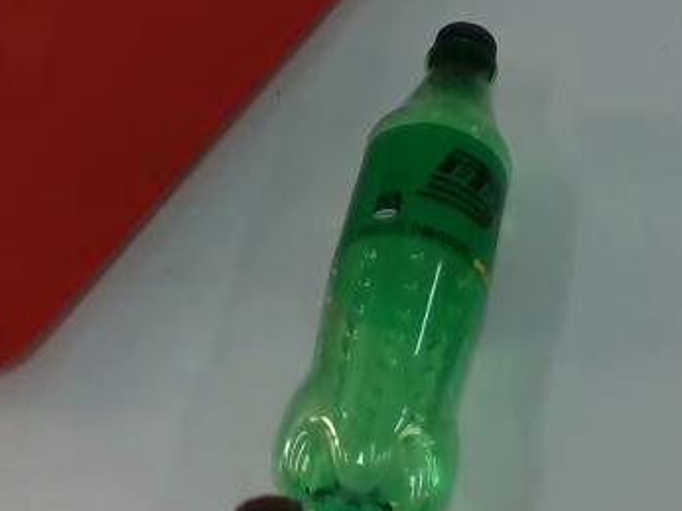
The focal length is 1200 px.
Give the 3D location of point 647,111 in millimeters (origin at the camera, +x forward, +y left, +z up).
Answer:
(554, -142, 67)

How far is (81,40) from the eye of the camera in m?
0.604

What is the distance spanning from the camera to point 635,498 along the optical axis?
16.94 inches

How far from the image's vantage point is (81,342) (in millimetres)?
489

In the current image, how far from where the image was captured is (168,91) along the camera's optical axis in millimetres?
575

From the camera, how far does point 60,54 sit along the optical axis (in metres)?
0.598

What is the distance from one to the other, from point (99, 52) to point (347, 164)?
146mm

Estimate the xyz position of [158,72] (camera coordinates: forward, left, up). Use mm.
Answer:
(585, 89, 89)

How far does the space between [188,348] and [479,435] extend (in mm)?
122

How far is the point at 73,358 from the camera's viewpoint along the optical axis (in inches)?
19.06

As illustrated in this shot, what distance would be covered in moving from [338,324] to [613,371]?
0.371 ft

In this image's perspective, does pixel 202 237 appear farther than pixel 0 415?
Yes

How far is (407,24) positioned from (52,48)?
17.7 cm

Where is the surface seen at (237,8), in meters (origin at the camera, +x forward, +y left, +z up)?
(0.612, 0.053, 0.126)

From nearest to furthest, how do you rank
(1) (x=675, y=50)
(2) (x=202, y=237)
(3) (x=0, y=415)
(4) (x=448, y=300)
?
1. (4) (x=448, y=300)
2. (3) (x=0, y=415)
3. (2) (x=202, y=237)
4. (1) (x=675, y=50)

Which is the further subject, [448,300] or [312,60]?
[312,60]

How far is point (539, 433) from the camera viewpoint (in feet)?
1.474

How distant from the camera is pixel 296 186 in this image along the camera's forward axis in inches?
21.16

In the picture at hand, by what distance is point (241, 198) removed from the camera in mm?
535

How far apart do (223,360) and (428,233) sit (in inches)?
4.02

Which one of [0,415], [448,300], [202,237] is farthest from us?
[202,237]

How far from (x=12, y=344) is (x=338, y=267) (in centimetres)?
13.5

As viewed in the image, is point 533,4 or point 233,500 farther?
point 533,4
